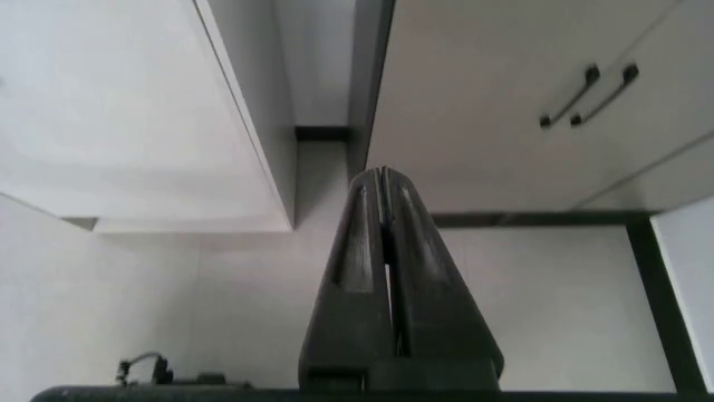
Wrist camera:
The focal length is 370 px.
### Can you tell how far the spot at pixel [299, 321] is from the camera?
36.9 inches.

